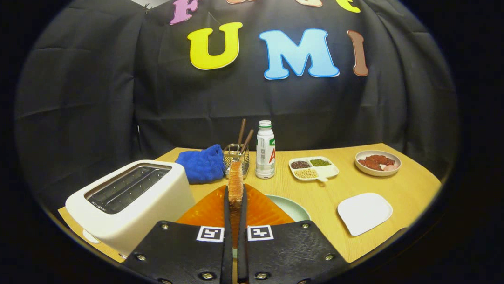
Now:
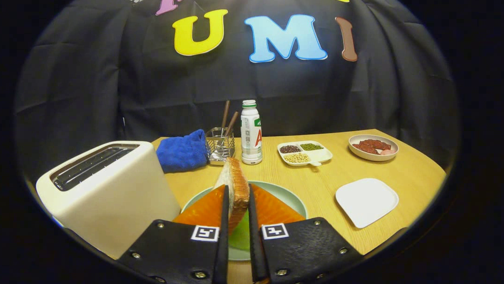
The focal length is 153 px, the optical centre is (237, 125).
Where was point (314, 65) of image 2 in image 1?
[326, 82]
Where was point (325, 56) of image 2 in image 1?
[337, 73]
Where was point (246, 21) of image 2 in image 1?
[260, 35]
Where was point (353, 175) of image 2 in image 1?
[356, 189]
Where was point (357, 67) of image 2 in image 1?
[367, 81]
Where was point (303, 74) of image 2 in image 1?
[315, 91]
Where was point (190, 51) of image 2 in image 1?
[206, 66]
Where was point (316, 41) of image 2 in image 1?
[329, 58]
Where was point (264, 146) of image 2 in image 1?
[276, 161]
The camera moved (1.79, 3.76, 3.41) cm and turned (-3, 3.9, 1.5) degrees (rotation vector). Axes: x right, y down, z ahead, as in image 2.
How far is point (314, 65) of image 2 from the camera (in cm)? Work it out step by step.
Match in image 1: (326, 82)
Lens distortion: too large to triangulate
Depth ≈ 58.2 cm
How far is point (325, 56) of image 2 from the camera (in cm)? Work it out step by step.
Match in image 1: (337, 73)
Lens distortion: too large to triangulate
Depth ≈ 55.4 cm
